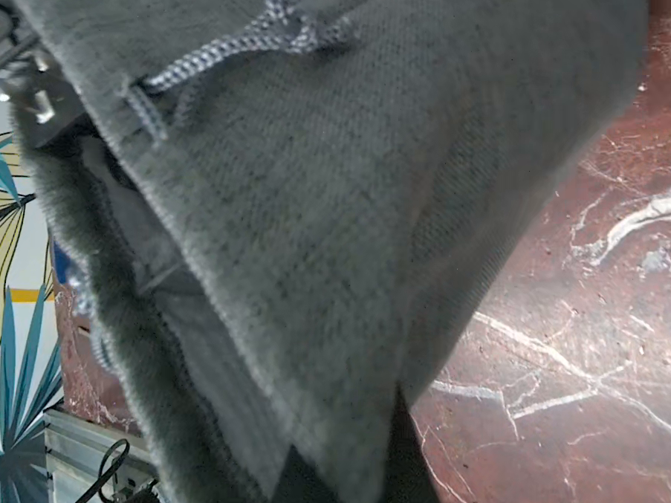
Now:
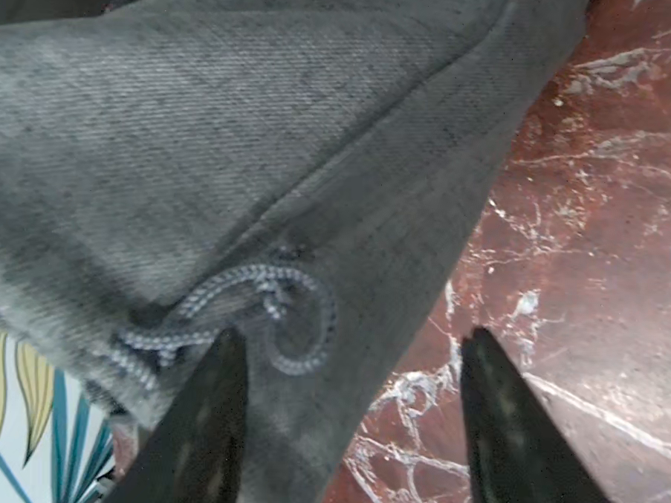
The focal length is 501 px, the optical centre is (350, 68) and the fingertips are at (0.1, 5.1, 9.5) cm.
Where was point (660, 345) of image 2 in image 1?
[533, 268]
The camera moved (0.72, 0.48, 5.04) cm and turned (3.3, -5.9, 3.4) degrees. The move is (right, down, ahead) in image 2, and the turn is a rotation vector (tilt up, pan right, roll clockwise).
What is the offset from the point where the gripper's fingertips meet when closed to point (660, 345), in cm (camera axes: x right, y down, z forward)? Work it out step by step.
In image 1: (533, 268)
Lens distortion: small
Without the rotation = (533, 268) rotated by (-3.3, 5.9, -3.4) degrees = (613, 299)
Parallax in x = 613 − 660 = -47 px
Pixels from centre = 613 − 350 = 263 px
Depth = (focal length × move right − pixels from centre × move ahead) / parallax = (501 × 0.72 − 263 × 5.04) / (-47) = (360.72 − 1325.52) / (-47) = -964.8 / (-47) = 20.5 cm
Right of the camera ≈ 12.7 cm
Down from the camera ≈ 10.6 cm
Offset = (right, down, depth) − fingertips = (12.7, 10.6, 20.5) − (0.1, 5.1, 9.5) = (12.6, 5.5, 11.0) cm
Between the fingers? no
